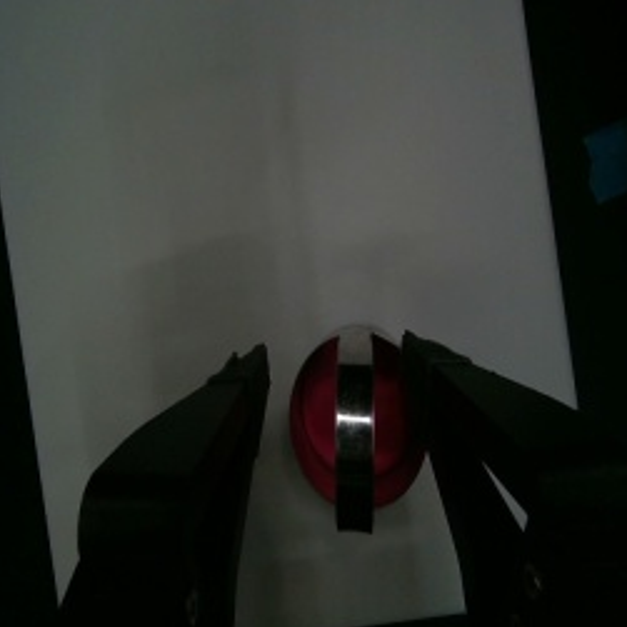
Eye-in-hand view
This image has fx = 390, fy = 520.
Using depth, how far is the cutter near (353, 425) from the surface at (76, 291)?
about 14.7 cm
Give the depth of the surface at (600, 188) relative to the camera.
about 16.4 cm
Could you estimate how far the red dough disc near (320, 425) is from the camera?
about 16.6 cm
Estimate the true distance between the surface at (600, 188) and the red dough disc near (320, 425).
about 14.0 cm
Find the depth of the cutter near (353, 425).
about 11.6 cm
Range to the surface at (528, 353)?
about 16.7 cm
